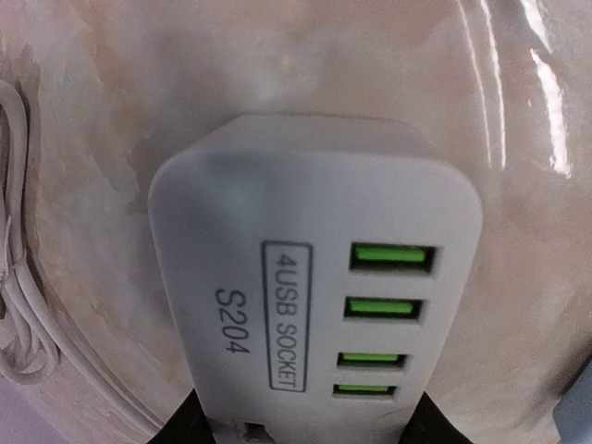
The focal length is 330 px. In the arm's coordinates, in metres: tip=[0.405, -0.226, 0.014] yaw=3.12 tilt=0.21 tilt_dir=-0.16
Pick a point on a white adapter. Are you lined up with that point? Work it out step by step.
White adapter: at (317, 244)
Going straight down, the gripper lands at: (305, 367)
Offset right in the image ≈ 0.008 m
Offset up in the image ≈ 0.062 m
Image right, in the arm's axes = (cos(yaw), sin(yaw)) = (cos(3.12), sin(3.12)) = (-1.000, 0.022)
Image up, in the arm's axes = (-sin(yaw), cos(yaw)) = (-0.022, -1.000)
Move = offset right × image right + offset up × image up = 0.008 × (-1.000, 0.022) + 0.062 × (-0.022, -1.000) = (-0.009, -0.062) m
Target = tip + move = (0.405, -0.226) + (-0.009, -0.062) = (0.396, -0.288) m
Length of the move = √((-0.009)² + (-0.062)²) = 0.063 m
Lined up (within 0.02 m)? 0.063 ≥ 0.02, so no
